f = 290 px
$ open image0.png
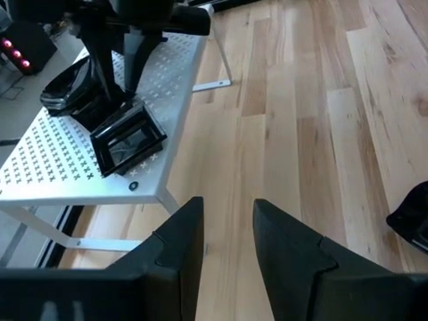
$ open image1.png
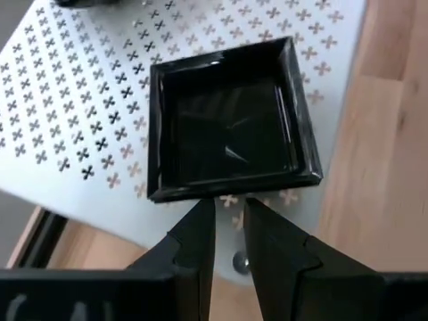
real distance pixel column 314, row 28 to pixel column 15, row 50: 18.6 cm
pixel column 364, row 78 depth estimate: 28.4 cm
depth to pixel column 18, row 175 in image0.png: 30.6 cm
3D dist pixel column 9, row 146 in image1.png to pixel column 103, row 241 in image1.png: 14.2 cm
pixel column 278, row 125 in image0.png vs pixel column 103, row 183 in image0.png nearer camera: Pixel column 103, row 183 in image0.png
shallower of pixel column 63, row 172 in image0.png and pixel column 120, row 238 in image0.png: Pixel column 63, row 172 in image0.png
